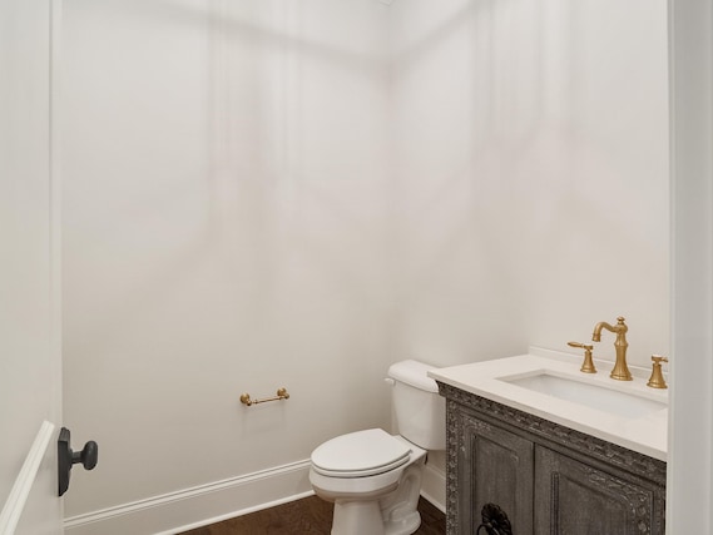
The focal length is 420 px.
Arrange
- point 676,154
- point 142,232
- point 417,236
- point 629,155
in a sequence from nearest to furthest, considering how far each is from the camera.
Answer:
point 676,154, point 629,155, point 142,232, point 417,236

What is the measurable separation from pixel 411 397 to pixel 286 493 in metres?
0.90

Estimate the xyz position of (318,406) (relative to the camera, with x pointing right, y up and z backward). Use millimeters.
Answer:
(-214, -787, -2368)

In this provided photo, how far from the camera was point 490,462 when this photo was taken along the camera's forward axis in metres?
1.26

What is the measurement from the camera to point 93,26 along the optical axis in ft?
6.03

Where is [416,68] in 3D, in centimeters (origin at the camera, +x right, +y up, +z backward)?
(34, 112, -237)

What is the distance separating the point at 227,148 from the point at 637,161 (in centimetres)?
176

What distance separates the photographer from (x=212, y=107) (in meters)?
2.09

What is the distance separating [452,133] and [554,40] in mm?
591

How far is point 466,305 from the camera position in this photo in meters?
2.04

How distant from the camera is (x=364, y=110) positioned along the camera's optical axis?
2.51m

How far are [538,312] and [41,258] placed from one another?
5.34ft

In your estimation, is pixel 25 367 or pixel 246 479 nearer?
pixel 25 367

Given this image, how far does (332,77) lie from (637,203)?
5.62 feet

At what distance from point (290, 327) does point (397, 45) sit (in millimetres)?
1787

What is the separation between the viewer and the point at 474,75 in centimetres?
198

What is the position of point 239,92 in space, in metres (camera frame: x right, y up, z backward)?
(-0.60, 0.91, -2.15)

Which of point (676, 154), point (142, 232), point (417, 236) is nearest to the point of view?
point (676, 154)

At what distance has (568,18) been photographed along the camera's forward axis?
5.16ft

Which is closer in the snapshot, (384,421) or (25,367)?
(25,367)

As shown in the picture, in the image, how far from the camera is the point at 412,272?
241cm

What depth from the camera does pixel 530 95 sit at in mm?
1716

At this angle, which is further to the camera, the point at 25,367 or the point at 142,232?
the point at 142,232
